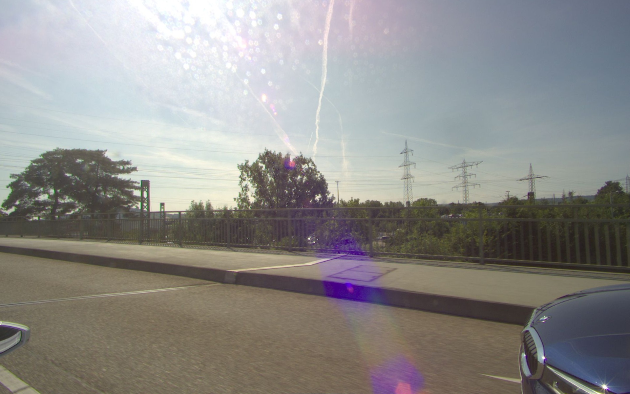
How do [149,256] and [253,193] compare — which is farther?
[253,193]

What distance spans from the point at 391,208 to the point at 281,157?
51960mm

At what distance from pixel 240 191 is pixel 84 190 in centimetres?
2497

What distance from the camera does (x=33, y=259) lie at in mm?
9890

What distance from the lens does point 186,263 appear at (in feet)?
23.5

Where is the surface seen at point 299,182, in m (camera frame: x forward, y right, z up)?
(51.53, -2.55, 3.15)

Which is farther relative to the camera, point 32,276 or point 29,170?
point 29,170

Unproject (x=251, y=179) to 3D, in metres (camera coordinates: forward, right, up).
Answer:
(62.74, -12.51, 4.43)

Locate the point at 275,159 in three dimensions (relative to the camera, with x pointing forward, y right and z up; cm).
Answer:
(5216, -645, 675)

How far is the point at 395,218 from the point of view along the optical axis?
778cm

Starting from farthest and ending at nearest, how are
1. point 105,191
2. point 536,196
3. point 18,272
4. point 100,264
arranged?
point 105,191
point 536,196
point 100,264
point 18,272

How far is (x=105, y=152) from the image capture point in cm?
3433

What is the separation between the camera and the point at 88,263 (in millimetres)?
8854

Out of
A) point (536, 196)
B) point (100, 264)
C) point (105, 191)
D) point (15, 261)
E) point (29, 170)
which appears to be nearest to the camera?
point (100, 264)

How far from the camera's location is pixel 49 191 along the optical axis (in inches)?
1301

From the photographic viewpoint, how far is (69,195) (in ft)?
102

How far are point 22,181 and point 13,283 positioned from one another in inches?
1262

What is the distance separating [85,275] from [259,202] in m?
48.2

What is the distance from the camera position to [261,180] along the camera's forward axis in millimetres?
54044

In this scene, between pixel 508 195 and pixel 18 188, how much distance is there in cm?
4304

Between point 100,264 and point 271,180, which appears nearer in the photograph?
point 100,264

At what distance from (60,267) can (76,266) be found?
336 mm

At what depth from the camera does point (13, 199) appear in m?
27.9
